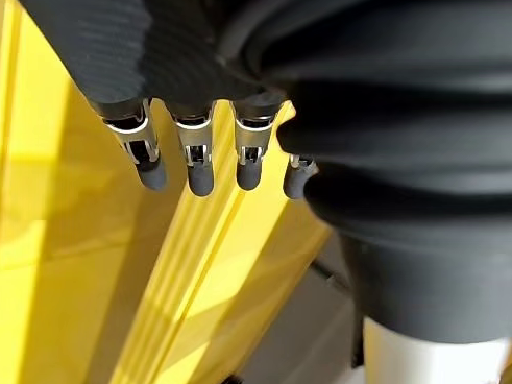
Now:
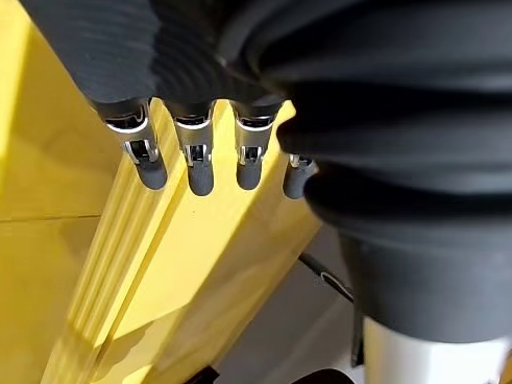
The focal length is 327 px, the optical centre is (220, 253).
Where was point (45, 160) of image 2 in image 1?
[75, 205]
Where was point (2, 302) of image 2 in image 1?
[43, 329]
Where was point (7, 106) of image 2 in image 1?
[45, 167]
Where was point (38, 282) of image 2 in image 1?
[72, 309]
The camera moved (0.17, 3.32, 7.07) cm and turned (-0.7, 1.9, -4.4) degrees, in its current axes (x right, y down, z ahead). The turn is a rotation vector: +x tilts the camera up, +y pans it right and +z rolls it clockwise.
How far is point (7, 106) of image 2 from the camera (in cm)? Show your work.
Match in image 1: (45, 167)
Lens distortion: small
With the camera's turn undone = (45, 167) rotated by (0.7, -1.9, 4.4) degrees = (38, 147)
Disparity in y = 147 - 106 = 41 px
Pixels from centre = 147 - 253 = -106 px
Depth = (focal length · move down - pixels from centre · move ahead) / disparity = (327 · 3.32 - (-106) · 7.07) / 41 = (1085.64 - (-749.42)) / 41 = 1835.06 / 41 = 44.8 cm
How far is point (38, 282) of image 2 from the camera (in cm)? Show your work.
Match in image 1: (72, 309)
Lens distortion: small
With the camera's turn undone = (72, 309) rotated by (0.7, -1.9, 4.4) degrees = (55, 294)
Disparity in x = 55 - 38 = 17 px
Pixels from centre = 55 - 220 = -165 px
Depth = (focal length · move right - pixels from centre · move ahead) / disparity = (327 · 0.17 - (-165) · 7.07) / 17 = (55.59 - (-1166.55)) / 17 = 1222.14 / 17 = 71.9 cm
